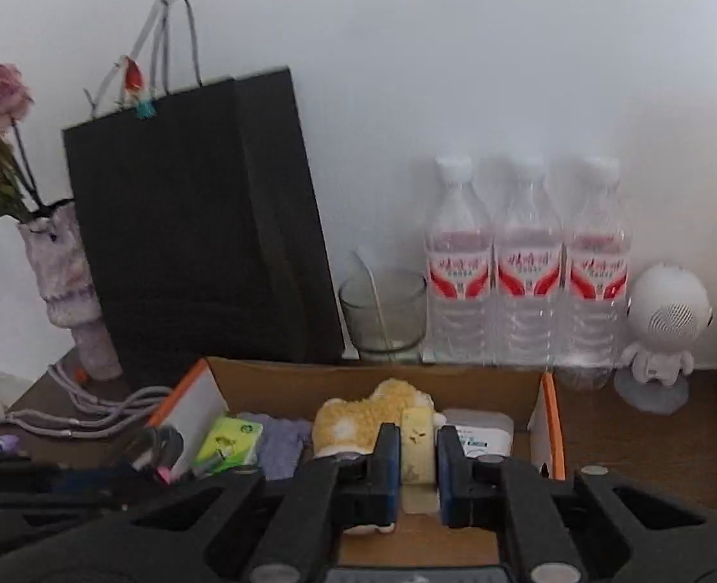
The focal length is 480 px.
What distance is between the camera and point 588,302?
1.239 ft

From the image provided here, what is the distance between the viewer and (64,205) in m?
0.480

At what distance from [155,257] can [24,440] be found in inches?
12.54

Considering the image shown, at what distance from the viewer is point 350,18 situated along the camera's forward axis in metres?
0.383

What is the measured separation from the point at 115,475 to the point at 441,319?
12.23 inches

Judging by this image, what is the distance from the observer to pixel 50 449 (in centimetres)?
45.6

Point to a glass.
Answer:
[384,310]

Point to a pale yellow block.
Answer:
(418, 448)

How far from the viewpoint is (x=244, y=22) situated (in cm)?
41.0

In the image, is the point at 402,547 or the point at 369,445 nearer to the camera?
the point at 402,547

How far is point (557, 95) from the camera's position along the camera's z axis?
35.9cm

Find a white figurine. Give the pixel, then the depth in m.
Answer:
(667, 329), 0.349 m

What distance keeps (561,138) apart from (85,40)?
0.560m

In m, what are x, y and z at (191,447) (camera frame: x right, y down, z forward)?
(-0.159, 0.142, 0.410)

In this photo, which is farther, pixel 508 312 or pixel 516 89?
pixel 508 312

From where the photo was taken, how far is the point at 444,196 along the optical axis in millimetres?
402

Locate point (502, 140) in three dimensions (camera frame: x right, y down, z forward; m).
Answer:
(0.124, -0.135, 0.392)

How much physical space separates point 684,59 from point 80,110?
2.192 feet

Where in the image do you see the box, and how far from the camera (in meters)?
(551,406), 0.317 meters

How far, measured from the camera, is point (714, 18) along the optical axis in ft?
0.899

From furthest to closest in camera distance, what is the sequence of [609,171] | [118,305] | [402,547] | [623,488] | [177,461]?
[118,305] > [177,461] > [609,171] > [402,547] > [623,488]
